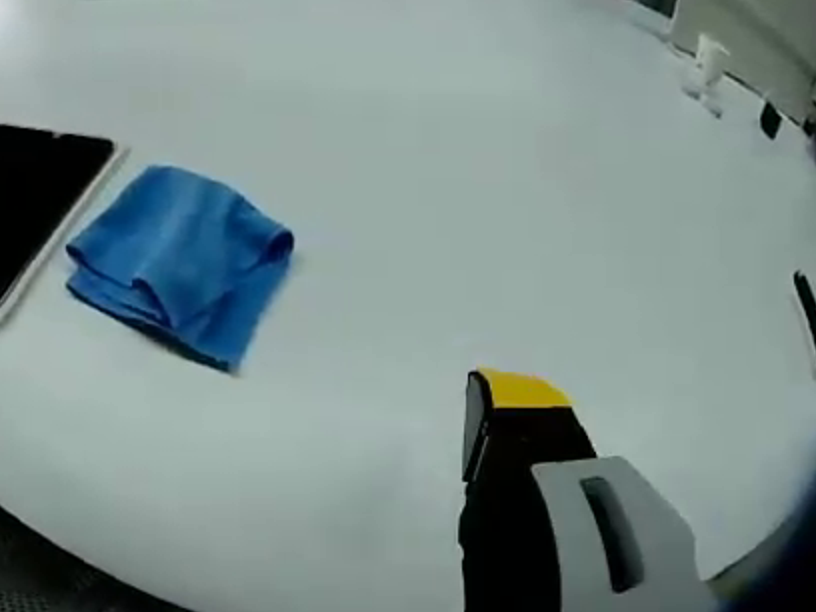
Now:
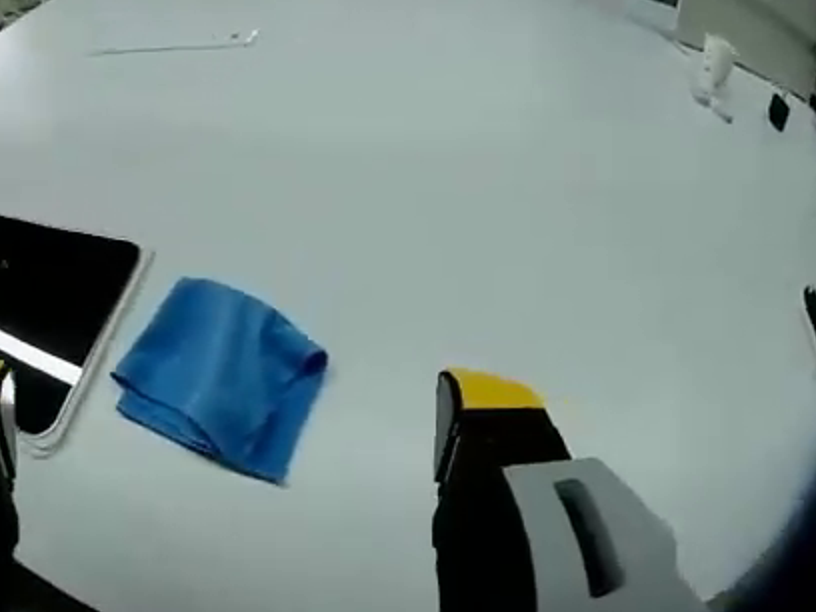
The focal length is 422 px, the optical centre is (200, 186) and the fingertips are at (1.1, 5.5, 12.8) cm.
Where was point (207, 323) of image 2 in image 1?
[169, 204]
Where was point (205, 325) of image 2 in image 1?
[167, 206]
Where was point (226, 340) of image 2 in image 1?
[187, 220]
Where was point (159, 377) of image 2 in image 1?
[113, 252]
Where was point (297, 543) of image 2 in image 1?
[249, 448]
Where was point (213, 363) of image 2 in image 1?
[170, 240]
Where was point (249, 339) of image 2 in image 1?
[211, 220]
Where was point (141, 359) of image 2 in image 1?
[97, 235]
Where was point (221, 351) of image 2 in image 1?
[180, 230]
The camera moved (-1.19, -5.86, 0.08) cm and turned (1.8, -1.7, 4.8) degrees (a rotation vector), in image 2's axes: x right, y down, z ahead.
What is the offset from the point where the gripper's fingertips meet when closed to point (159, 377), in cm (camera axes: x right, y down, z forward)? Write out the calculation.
In image 1: (113, 252)
Lens distortion: too large to triangulate
Depth by eye ≈ 20.7 cm
Right of the camera ≈ -2.2 cm
Down from the camera ≈ 10.1 cm
Offset = (right, down, depth) - fingertips = (-2.2, 10.1, 20.7) - (1.1, 5.5, 12.8) = (-3.3, 4.6, 7.9) cm
Between the fingers? no
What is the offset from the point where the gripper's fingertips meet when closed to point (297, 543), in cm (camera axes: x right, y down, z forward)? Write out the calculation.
In image 1: (249, 448)
Lens distortion: too large to triangulate
Depth by eye ≈ 14.0 cm
Right of the camera ≈ 4.5 cm
Down from the camera ≈ 16.7 cm
Offset = (right, down, depth) - fingertips = (4.5, 16.7, 14.0) - (1.1, 5.5, 12.8) = (3.4, 11.2, 1.2) cm
Between the fingers? no
